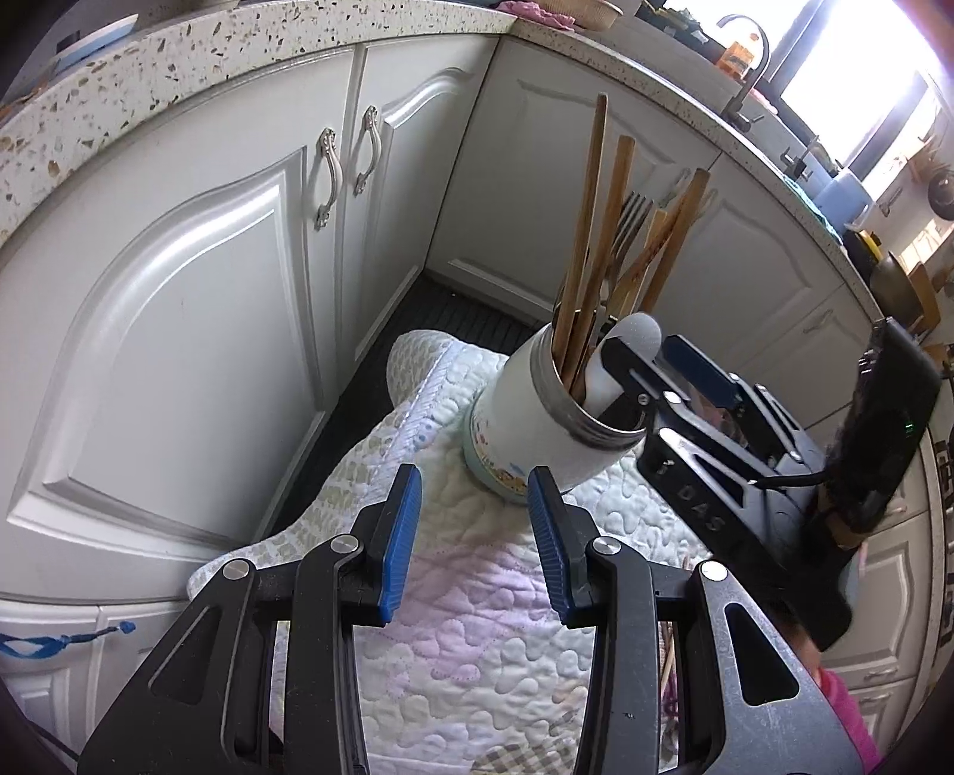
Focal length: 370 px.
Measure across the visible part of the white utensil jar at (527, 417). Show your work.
Actual size: about 8.5 cm
Opposite edges: (494, 380), (584, 481)
Apparent size = sqrt((584 - 494)^2 + (481 - 380)^2) = 135 px
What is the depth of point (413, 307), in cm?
93.4
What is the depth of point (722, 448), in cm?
11.9
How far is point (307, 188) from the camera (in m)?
0.26
